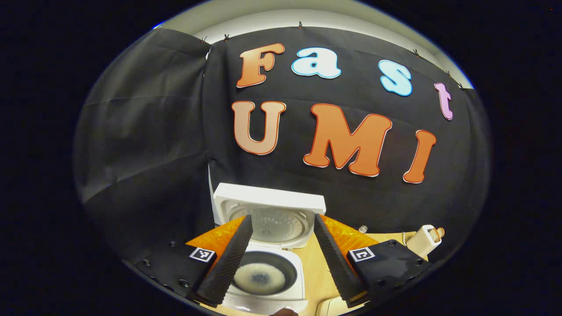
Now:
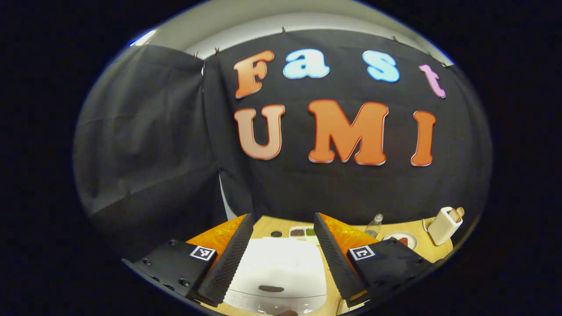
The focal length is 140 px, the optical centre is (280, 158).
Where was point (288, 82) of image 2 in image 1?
[294, 78]
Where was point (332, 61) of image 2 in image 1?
[345, 64]
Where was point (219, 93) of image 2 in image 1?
[220, 80]
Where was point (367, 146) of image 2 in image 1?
[363, 157]
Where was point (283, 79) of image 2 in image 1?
[290, 74]
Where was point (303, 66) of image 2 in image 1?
[313, 64]
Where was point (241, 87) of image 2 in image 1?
[244, 77]
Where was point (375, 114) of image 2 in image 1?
[378, 127]
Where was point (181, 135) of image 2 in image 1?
[175, 121]
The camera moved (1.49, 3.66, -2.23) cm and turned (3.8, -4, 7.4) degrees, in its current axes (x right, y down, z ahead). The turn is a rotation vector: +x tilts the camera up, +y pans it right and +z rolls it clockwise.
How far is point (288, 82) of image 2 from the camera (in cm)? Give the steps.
In image 1: (294, 78)
Lens distortion: too large to triangulate
Depth ≈ 60.0 cm
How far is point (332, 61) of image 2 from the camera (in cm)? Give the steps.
In image 1: (345, 64)
Lens distortion: too large to triangulate
Depth ≈ 48.6 cm
